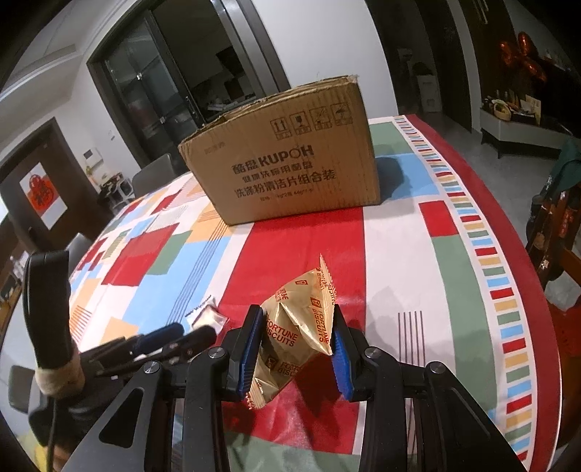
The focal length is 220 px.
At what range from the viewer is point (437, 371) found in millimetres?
59

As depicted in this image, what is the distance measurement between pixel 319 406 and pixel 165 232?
46.0cm

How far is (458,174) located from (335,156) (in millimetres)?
195

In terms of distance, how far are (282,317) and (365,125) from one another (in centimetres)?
19.4

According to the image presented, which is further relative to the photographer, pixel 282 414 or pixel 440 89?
pixel 440 89

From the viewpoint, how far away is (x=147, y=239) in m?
0.463

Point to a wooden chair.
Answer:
(555,236)

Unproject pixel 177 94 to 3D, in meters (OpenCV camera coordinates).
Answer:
(-0.898, -1.201, 1.241)

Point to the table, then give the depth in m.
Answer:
(308, 242), 0.261 m

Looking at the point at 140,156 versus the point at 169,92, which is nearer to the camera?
the point at 169,92

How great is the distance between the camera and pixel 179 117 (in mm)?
1400

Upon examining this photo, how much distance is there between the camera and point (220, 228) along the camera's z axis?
1.173 ft

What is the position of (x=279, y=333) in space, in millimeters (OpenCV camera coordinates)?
(-7, 41, 105)

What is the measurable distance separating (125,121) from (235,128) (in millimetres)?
2172

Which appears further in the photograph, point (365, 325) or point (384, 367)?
point (365, 325)

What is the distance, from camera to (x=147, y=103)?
50.66 inches

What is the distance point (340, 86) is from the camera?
0.537 feet

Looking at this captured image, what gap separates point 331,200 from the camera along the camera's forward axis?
0.886ft

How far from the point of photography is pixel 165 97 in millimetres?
1258
